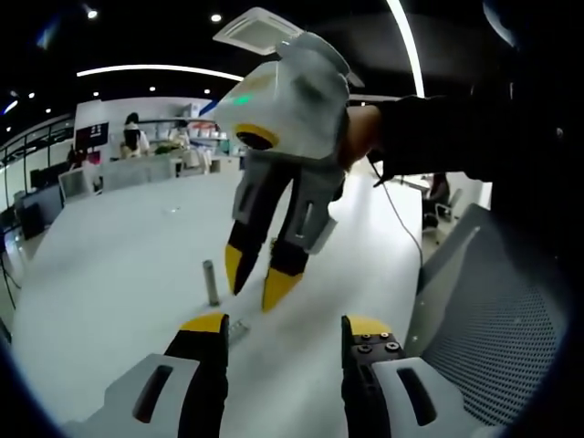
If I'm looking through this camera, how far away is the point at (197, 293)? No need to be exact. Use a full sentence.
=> Seen from the camera, the point at (197, 293) lies at a depth of 0.22 m.
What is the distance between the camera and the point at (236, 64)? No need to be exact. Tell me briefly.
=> The point at (236, 64) sits 2.85 m from the camera.
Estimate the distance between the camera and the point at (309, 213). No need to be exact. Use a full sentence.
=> The distance between the lens and the point at (309, 213) is 0.14 m.
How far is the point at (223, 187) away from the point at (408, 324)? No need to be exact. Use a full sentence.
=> The direct distance between the point at (223, 187) and the point at (408, 324) works out to 0.82 m.
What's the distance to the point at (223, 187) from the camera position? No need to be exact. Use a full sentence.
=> Looking through the camera, the point at (223, 187) is about 0.81 m away.
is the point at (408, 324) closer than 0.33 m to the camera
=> yes
